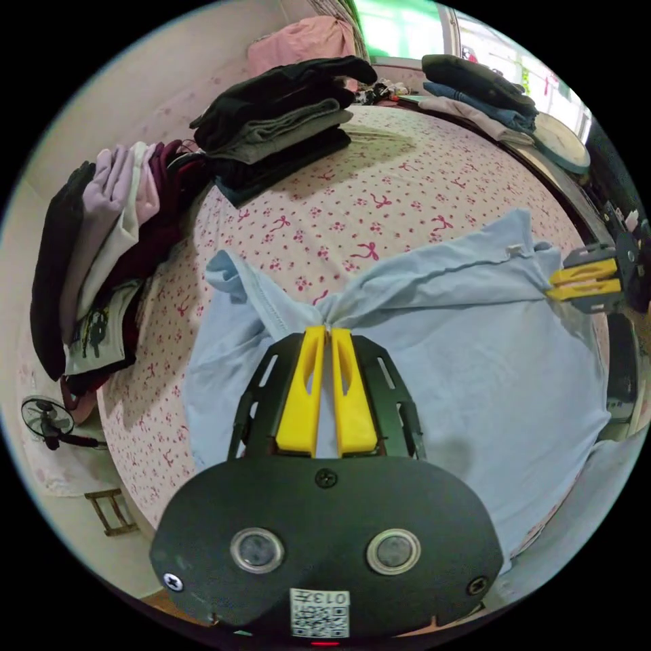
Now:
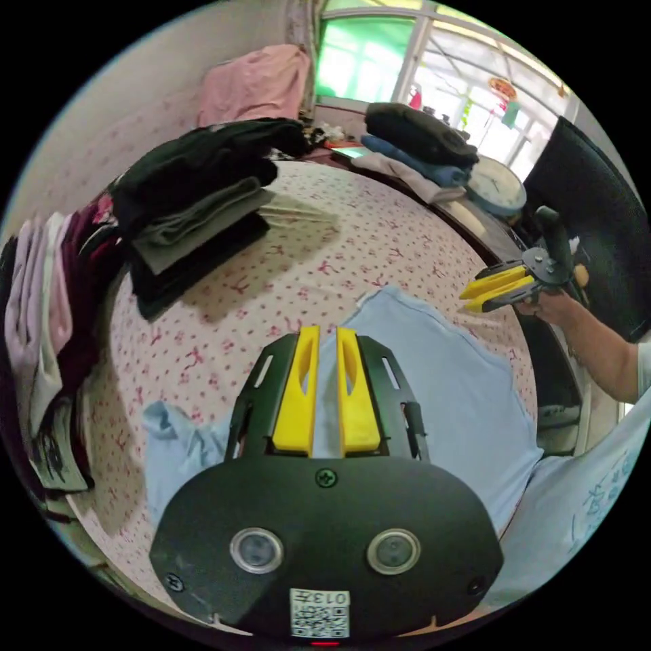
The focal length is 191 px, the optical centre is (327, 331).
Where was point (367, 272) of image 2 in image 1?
[445, 174]
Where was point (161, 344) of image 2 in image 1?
[248, 219]
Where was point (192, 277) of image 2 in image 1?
[282, 172]
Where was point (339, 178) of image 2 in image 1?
[409, 116]
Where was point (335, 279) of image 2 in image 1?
[415, 173]
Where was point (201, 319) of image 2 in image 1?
[290, 197]
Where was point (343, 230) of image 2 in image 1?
[419, 147]
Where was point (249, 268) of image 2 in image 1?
[335, 166]
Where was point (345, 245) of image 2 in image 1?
[422, 155]
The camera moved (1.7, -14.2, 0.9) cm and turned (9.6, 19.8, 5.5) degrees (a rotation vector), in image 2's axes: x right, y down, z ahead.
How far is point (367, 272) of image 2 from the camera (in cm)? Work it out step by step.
Same point in image 1: (445, 174)
Lens distortion: too large to triangulate
Estimated depth ≈ 31.3 cm
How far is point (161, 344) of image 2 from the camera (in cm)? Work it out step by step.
Same point in image 1: (248, 219)
Lens distortion: too large to triangulate
Estimated depth ≈ 22.1 cm
